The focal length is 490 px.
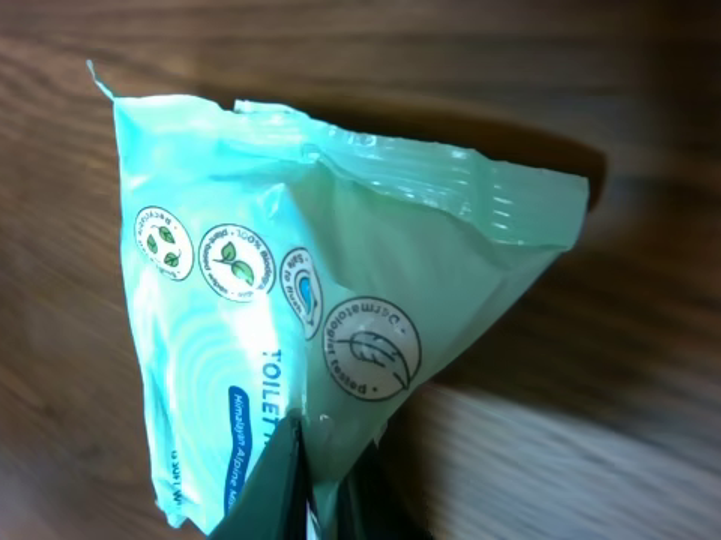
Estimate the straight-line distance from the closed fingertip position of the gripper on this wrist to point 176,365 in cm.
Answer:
3.4

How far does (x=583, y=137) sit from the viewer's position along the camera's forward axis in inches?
3.03

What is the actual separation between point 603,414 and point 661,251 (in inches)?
1.23

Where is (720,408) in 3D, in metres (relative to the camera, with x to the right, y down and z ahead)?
(0.056, 0.022, 0.080)

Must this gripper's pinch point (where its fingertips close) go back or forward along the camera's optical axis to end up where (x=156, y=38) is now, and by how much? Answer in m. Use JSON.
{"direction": "forward", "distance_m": 0.017}

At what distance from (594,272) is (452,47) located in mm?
44

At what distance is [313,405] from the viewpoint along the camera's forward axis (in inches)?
2.93

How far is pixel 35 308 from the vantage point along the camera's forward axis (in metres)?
0.19

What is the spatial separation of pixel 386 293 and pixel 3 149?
166 millimetres

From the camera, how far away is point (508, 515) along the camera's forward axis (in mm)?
106

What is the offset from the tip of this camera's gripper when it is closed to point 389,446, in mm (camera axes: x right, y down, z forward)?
(15, 7, 22)

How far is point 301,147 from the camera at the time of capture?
8.2 centimetres

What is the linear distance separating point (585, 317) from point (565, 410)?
0.063ft

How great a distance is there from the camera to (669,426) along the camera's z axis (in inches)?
3.32

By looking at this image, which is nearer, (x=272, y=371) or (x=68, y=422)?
(x=272, y=371)

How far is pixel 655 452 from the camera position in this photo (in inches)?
3.42

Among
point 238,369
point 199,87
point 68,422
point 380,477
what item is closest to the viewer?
point 380,477

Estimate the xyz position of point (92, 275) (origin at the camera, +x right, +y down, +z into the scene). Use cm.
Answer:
(-9.1, 0.2, 15.9)

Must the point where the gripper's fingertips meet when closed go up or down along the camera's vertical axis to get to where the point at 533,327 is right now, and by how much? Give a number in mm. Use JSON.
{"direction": "up", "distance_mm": 24}

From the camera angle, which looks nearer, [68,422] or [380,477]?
[380,477]

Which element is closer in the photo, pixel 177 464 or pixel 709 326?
pixel 709 326

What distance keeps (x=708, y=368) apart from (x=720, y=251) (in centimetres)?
1.9

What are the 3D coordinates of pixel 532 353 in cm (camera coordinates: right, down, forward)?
(3.1, 1.5, 9.2)

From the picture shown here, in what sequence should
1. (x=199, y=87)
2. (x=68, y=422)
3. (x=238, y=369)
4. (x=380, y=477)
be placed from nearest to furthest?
(x=380, y=477) → (x=238, y=369) → (x=199, y=87) → (x=68, y=422)

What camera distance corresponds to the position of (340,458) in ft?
0.25

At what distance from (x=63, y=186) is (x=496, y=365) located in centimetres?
14.2

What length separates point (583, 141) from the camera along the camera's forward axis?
0.08m
